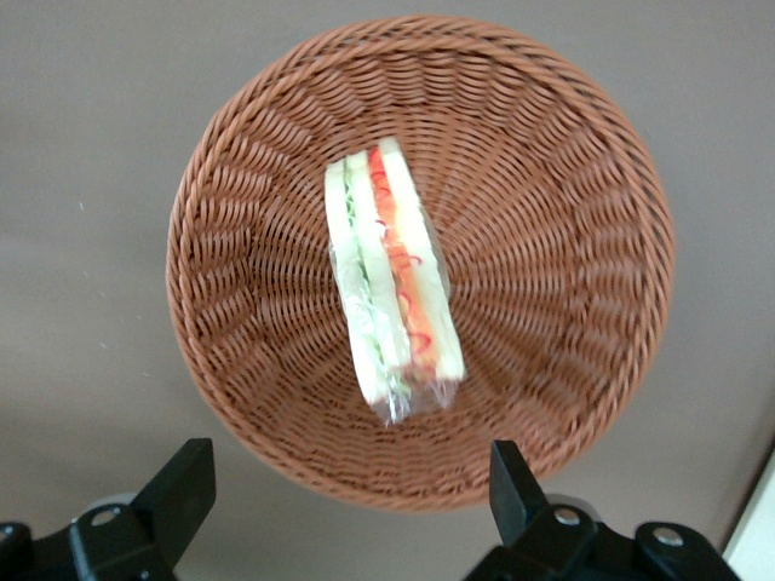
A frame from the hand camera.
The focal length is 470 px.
fingertip offset to the sandwich = 0.01 meters to the right, 0.05 meters up, 0.07 meters forward
